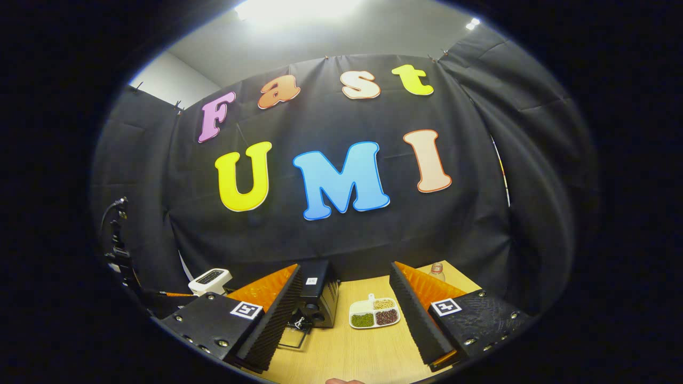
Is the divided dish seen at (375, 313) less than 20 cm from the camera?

no

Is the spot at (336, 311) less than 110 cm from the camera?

yes

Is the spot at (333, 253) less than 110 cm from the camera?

yes

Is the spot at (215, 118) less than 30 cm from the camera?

no

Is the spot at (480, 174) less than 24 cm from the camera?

no

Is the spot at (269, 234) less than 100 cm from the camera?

yes

